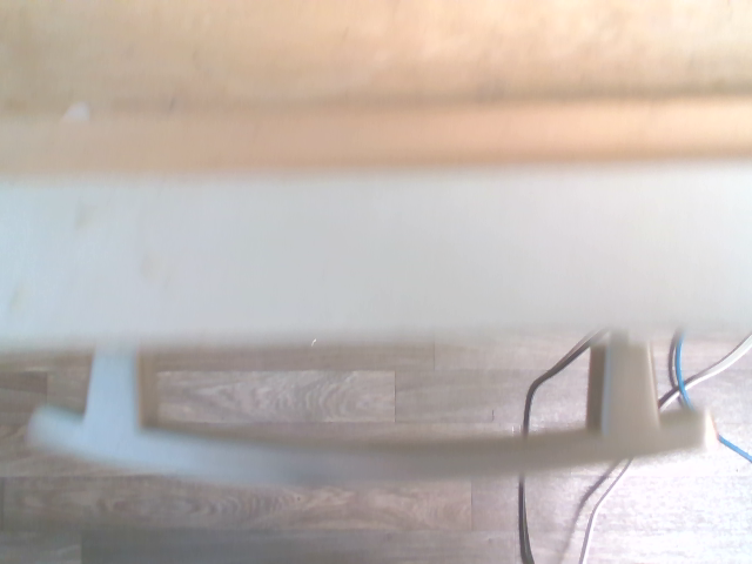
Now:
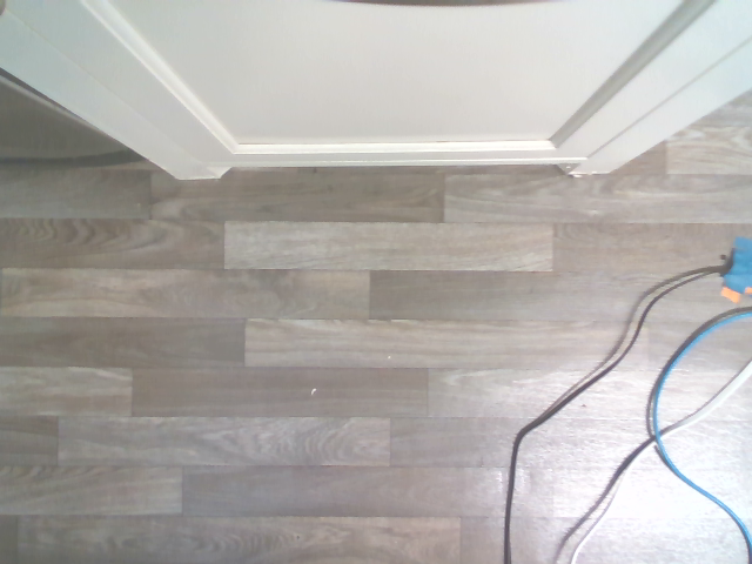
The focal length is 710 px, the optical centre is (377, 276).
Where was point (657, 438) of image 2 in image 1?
[681, 388]
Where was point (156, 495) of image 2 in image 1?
hidden
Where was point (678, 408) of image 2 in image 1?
[703, 357]
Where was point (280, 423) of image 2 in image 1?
[279, 377]
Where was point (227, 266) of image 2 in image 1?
hidden
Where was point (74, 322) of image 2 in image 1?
hidden
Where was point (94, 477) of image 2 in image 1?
hidden
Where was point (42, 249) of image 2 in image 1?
hidden
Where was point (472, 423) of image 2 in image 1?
[482, 375]
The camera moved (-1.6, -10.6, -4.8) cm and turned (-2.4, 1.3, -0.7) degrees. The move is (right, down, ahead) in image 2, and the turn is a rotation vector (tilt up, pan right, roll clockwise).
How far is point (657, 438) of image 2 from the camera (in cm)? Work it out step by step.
Match in image 1: (681, 388)
Lens distortion: small
Corrected for the turn = (681, 388) rotated by (2.4, -1.3, 0.7) degrees = (659, 360)
Parallax in y = 360 − 438 = -78 px
Pixels from centre = 360 − 276 = 84 px
Depth = (focal length × move down − pixels from centre × move ahead) ÷ parallax = (710 × (-10.6) − 84 × (-4.8)) ÷ (-78) = (-7526 − (-403.2)) ÷ (-78) = -7122.8 ÷ (-78) = 91.3 cm
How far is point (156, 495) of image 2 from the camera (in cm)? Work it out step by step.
Match in image 1: hidden, so can't triangulate
Depth by eye ≈ 93.5 cm
